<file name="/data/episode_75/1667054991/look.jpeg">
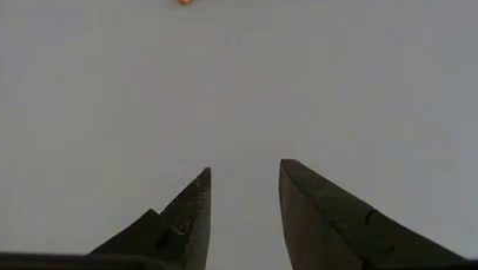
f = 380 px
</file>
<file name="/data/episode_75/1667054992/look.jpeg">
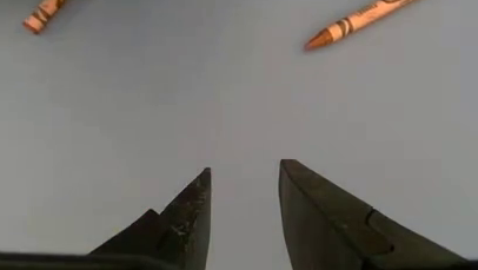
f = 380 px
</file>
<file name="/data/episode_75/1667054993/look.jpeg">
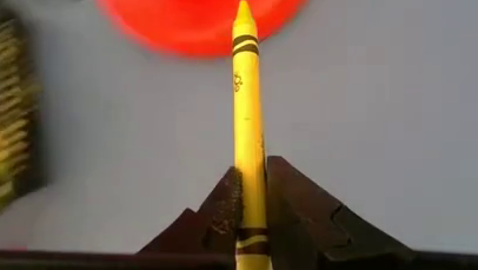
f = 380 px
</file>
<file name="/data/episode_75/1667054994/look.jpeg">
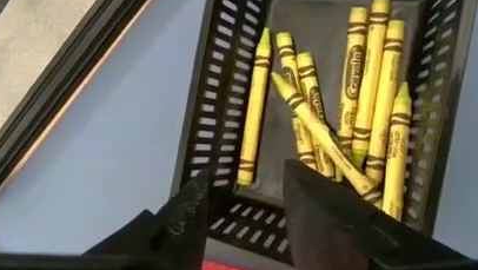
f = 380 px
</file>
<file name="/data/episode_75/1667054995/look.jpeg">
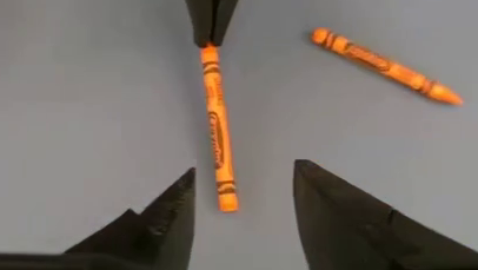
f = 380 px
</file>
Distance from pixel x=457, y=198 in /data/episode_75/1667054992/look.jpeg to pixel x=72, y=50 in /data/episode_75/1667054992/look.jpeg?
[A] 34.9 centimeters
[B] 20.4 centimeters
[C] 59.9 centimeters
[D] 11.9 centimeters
B
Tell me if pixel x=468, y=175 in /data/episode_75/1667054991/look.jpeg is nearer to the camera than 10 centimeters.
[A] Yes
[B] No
B
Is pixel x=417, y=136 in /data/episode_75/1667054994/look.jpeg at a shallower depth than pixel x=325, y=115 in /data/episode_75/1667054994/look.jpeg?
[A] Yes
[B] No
A
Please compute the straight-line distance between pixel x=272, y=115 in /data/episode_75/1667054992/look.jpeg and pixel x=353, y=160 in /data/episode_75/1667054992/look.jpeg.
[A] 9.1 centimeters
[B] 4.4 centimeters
B
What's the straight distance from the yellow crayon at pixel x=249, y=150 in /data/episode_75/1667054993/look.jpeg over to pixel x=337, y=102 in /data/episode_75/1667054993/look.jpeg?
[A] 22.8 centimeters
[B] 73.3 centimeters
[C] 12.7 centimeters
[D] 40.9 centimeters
C
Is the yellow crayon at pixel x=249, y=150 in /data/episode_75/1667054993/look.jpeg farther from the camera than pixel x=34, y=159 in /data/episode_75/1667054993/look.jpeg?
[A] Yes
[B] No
B
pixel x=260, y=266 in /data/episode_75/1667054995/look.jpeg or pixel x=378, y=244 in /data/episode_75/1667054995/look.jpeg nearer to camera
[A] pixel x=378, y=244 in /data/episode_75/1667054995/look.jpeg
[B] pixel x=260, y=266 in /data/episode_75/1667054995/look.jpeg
A
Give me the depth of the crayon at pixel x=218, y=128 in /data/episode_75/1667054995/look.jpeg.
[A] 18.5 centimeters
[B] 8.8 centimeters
A
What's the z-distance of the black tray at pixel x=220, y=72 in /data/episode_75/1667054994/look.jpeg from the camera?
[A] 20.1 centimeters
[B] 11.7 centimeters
A
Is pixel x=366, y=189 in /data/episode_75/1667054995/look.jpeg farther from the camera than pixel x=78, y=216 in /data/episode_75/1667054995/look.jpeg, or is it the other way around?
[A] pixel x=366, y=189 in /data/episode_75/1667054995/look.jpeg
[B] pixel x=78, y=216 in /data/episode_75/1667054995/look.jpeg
A
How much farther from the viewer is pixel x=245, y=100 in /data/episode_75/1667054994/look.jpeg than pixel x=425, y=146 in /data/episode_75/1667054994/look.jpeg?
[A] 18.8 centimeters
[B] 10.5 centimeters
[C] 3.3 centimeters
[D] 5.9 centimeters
D
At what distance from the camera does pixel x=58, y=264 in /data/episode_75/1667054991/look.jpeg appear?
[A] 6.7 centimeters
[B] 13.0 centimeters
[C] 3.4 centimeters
C
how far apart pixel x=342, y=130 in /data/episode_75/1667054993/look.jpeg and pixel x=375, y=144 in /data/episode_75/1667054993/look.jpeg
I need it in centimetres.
1.8 centimeters
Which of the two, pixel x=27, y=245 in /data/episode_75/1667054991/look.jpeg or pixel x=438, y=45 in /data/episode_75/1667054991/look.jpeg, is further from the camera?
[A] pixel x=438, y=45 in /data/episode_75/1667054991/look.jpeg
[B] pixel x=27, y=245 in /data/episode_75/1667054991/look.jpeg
A
